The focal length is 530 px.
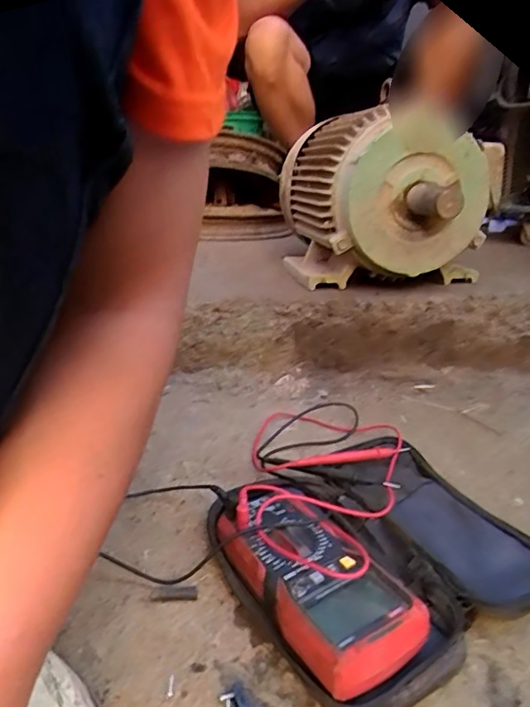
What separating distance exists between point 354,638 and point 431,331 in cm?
50.6

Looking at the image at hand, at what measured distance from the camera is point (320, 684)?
0.352m

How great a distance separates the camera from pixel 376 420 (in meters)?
0.678

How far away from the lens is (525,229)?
1079mm

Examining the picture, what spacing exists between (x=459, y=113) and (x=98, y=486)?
0.589m

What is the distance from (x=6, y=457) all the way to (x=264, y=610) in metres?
0.256

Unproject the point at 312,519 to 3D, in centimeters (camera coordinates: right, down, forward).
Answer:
(4.1, 14.3, 46.1)

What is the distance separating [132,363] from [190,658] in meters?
0.254

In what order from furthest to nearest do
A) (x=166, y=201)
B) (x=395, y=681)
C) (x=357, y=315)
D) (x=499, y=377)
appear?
(x=499, y=377) > (x=357, y=315) > (x=395, y=681) > (x=166, y=201)

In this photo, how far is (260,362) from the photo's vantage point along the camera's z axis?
2.439 ft

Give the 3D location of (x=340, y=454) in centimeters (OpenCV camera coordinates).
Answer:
(8.2, 10.9, 58.0)

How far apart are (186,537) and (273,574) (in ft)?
0.411

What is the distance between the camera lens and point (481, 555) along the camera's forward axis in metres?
0.460

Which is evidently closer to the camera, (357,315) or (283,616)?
(283,616)

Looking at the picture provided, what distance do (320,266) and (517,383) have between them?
350 millimetres

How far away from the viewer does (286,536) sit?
43.7 centimetres

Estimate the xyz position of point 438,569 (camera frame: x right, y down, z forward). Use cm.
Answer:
(13.9, 17.3, 43.0)

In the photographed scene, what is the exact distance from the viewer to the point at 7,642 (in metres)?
0.228

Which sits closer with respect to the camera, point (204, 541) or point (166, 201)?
point (166, 201)

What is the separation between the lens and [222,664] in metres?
0.389

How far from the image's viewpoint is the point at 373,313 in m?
0.729

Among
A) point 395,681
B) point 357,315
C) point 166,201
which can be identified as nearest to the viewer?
point 166,201

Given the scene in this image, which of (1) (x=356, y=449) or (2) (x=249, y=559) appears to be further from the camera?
(1) (x=356, y=449)
